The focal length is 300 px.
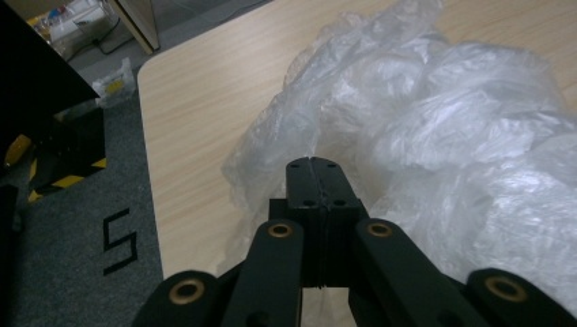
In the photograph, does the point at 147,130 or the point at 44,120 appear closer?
the point at 147,130

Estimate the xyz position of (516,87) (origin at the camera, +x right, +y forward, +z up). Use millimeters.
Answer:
(75, 96, 25)

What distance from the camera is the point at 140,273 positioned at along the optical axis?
88.8cm

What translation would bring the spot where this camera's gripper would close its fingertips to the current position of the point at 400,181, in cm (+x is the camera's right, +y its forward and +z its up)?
(2.6, -1.7, 0.1)

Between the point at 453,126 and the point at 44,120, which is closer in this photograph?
the point at 453,126

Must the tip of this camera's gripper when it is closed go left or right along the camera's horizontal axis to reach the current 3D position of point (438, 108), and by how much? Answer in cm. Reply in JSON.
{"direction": "right", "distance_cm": 3.9}

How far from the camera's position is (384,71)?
5.30 inches

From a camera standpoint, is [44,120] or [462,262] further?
[44,120]

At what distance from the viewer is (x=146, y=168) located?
1.091 m

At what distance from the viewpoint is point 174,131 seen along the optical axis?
0.251 meters

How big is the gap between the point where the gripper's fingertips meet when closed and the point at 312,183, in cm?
2.0

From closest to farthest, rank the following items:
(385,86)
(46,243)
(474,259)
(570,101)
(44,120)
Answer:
(474,259) → (385,86) → (570,101) → (46,243) → (44,120)

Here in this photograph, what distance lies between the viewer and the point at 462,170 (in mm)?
88

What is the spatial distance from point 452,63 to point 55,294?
3.983ft

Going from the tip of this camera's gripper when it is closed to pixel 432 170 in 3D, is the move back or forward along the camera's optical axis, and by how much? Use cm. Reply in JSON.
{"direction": "back", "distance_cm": 2.0}

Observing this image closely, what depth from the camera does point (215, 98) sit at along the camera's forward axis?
0.852ft

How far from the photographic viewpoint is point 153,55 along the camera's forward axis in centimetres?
144.5

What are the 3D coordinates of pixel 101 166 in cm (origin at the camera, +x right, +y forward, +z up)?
(-72.6, 114.5, -1.4)

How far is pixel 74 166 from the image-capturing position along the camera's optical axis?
1.158 m

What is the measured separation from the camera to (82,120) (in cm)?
129.4

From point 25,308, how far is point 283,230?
124.9 cm

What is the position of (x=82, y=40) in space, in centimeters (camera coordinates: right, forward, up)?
(-116.0, 165.4, 69.7)

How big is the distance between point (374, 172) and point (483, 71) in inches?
2.00

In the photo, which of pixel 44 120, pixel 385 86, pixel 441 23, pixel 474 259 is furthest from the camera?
pixel 44 120

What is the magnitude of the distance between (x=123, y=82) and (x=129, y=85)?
5.5 centimetres

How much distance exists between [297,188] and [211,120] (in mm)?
177

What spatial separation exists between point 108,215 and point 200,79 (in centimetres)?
96.0
